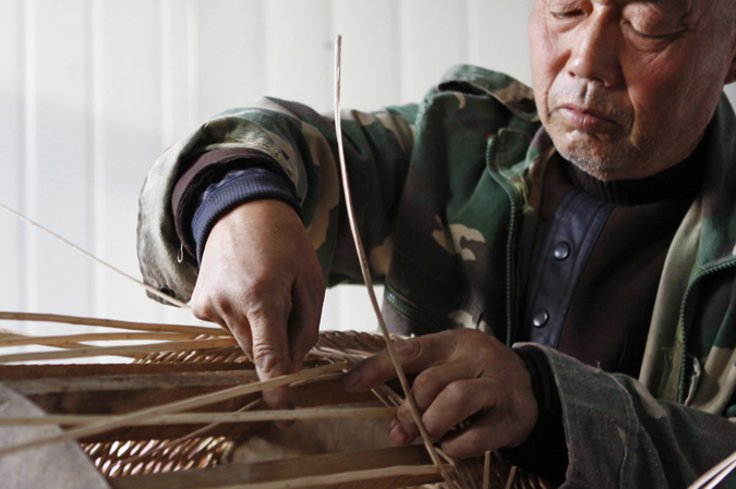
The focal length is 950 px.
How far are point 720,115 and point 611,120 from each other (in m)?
0.17

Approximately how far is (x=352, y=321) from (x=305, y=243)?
5.07 feet

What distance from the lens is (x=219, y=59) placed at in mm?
2252

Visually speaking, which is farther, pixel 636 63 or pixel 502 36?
pixel 502 36

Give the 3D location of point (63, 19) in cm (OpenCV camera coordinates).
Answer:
(-72, -54, 222)

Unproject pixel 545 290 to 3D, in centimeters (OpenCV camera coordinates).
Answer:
(18, 5, 96)

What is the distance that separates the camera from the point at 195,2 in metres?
2.25

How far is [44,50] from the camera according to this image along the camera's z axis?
2.22 meters

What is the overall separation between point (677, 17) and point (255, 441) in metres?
0.53

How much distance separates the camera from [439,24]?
2300 millimetres

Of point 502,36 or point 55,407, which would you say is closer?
point 55,407

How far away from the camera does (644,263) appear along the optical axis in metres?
0.98

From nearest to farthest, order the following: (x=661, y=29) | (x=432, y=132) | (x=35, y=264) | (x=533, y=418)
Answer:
(x=533, y=418) → (x=661, y=29) → (x=432, y=132) → (x=35, y=264)

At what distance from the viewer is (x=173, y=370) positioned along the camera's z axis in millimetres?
625

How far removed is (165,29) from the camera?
2.24 metres

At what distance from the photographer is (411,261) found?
98 centimetres

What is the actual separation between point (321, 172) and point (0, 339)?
1.32 feet

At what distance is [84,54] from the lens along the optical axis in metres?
2.23

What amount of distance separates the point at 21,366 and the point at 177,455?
0.19 m

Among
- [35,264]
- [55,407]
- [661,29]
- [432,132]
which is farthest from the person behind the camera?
[35,264]

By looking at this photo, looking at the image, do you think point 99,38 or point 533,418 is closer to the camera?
point 533,418

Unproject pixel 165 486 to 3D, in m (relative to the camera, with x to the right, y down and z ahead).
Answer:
(-0.10, 0.12, 0.46)

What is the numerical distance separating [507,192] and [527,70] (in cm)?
143
